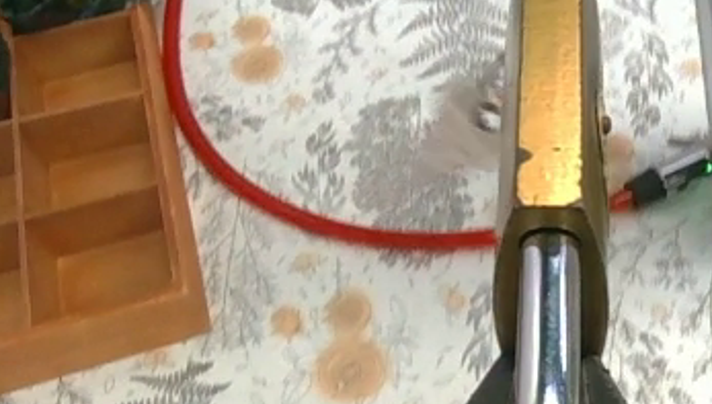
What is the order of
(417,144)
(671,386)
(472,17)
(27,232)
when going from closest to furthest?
(671,386)
(27,232)
(417,144)
(472,17)

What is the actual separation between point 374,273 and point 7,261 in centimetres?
23.2

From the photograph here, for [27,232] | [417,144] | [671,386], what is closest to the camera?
[671,386]

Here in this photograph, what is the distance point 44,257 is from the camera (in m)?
0.613

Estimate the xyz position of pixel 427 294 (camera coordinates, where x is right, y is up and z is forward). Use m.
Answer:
(0.047, -0.059, 0.569)

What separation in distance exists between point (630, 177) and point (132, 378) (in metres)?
0.348

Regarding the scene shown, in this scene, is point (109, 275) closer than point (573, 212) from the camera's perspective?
No

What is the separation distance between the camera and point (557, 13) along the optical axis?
12.6cm

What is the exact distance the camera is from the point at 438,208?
0.610 m

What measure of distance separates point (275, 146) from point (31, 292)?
0.187 meters

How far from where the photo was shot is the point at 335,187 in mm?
635

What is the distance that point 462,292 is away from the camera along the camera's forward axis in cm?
56.6

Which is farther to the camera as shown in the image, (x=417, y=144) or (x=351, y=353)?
(x=417, y=144)

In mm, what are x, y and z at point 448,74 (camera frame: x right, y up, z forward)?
(73, 97, 685)

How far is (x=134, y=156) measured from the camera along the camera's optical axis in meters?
0.675

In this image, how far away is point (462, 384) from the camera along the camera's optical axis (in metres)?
0.527

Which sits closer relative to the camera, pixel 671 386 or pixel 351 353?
pixel 671 386

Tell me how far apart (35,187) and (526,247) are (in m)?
0.576

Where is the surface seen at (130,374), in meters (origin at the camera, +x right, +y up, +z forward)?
(-0.132, -0.106, 0.573)

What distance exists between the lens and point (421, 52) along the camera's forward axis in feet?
2.307

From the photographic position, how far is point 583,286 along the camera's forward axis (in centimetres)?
11.4

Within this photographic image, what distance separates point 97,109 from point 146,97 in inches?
1.41

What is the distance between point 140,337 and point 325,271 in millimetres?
117
